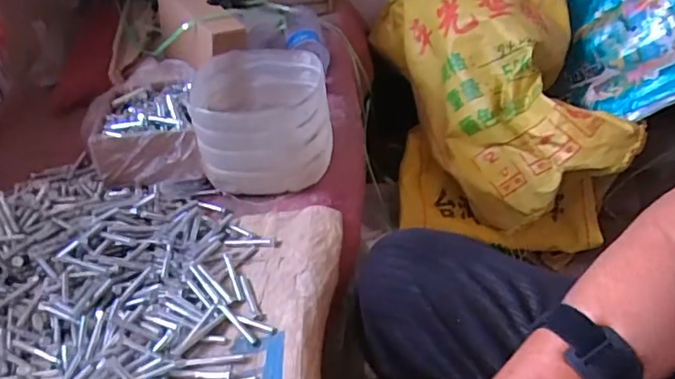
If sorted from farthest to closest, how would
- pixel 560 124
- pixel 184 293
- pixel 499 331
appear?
pixel 560 124
pixel 184 293
pixel 499 331

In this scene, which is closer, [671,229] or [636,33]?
[671,229]

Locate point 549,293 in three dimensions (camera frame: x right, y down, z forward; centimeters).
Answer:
(17.5, 8.6, 45.2)

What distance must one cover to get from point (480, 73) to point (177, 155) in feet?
1.823

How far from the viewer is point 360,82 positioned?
1029 mm

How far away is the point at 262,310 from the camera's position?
1.667 ft

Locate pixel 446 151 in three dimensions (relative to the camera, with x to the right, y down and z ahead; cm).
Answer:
(20.2, -7.0, 101.1)

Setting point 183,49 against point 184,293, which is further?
point 183,49

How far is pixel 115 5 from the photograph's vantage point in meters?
0.978

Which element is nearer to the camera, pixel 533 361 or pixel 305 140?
pixel 533 361

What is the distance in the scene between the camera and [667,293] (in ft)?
1.100

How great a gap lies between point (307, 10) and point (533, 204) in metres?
0.511

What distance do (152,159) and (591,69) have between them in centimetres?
81.7

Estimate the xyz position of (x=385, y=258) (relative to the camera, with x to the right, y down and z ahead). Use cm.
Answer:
(4.4, 6.3, 50.2)

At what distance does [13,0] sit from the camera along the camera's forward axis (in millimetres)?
876

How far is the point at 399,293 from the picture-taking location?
19.01 inches

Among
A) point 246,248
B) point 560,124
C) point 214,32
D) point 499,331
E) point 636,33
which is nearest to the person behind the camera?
point 499,331

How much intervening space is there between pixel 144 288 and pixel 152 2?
0.647m

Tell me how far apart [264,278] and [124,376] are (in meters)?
0.152

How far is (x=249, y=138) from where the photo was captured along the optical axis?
1.881ft

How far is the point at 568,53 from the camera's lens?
41.30 inches

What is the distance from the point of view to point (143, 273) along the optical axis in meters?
0.544

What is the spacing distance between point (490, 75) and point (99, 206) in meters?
0.657
